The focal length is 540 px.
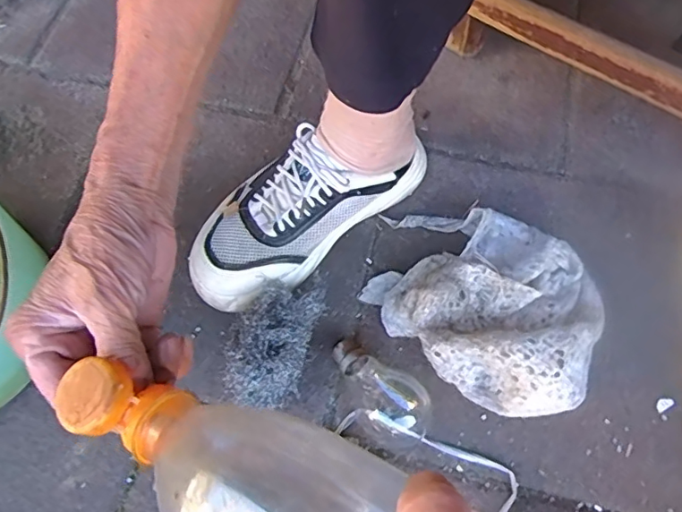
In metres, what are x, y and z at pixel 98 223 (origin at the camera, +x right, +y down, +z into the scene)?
(-0.122, -0.016, 0.269)

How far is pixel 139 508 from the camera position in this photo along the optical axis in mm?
429

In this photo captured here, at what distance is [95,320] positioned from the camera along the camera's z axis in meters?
0.254

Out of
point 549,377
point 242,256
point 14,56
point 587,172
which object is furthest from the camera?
point 14,56

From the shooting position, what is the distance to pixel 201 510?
19.0cm

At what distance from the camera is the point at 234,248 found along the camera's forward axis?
45.0 cm

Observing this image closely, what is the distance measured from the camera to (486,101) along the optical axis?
581mm

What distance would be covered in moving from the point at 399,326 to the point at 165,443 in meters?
0.267

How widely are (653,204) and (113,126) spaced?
1.590 ft

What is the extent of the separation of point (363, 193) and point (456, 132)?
6.54 inches

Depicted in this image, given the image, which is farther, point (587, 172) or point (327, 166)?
point (587, 172)

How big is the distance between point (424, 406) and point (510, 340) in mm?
84

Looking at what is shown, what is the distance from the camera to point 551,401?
40.9 cm

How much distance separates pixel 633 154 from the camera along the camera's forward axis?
0.545 metres

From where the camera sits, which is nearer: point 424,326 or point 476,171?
point 424,326

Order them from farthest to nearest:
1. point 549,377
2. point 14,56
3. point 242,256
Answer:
point 14,56, point 242,256, point 549,377

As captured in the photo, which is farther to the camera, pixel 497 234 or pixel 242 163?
pixel 242 163

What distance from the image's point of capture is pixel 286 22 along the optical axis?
63.4cm

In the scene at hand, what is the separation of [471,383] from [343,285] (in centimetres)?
14.1

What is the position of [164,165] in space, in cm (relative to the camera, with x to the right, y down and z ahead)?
(-10.0, -5.1, 30.3)

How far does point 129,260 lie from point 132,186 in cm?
4.4

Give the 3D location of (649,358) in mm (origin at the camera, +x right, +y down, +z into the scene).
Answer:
(267, 89, 463)

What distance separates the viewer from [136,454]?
0.240m
